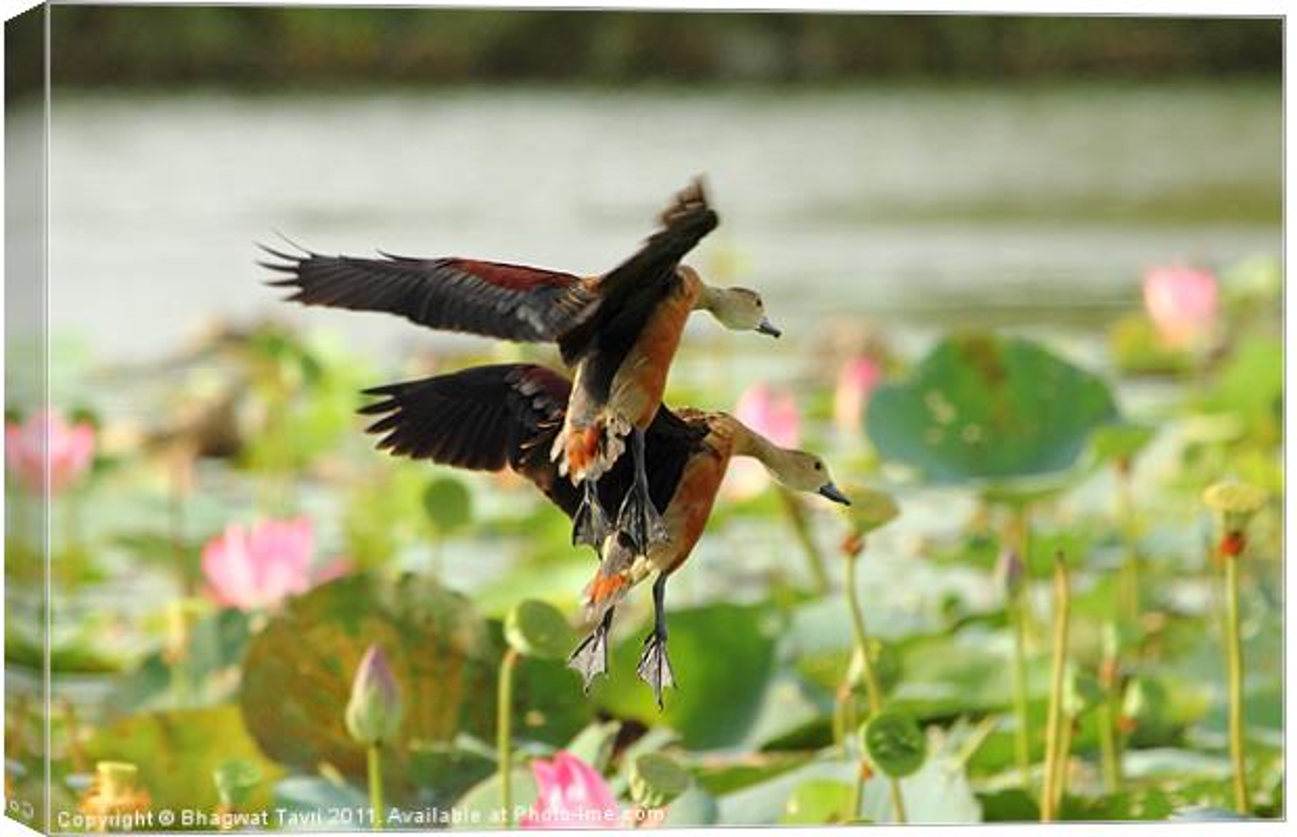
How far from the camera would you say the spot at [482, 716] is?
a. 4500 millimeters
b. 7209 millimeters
a. 4500 millimeters
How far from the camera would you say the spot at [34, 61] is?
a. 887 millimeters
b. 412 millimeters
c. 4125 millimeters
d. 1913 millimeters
c. 4125 millimeters
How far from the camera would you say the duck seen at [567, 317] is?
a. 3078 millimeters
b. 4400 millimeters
a. 3078 millimeters
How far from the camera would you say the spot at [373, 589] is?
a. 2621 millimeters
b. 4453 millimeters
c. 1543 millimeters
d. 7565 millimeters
b. 4453 millimeters
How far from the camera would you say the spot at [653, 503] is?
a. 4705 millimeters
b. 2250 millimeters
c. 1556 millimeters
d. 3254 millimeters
d. 3254 millimeters
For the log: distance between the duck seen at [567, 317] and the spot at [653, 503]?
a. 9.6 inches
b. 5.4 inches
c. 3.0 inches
a. 9.6 inches
